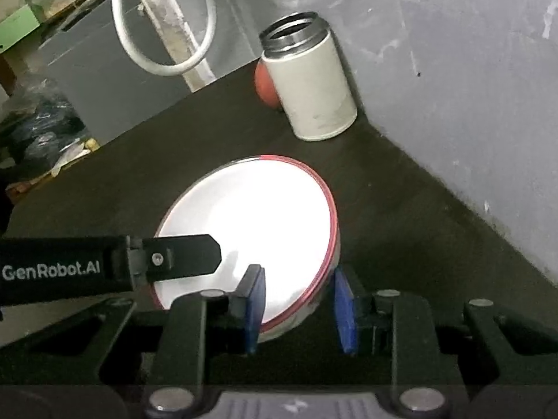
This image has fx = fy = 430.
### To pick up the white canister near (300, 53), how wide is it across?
0.063 metres

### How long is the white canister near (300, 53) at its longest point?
0.122 metres

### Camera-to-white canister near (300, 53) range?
0.353 metres

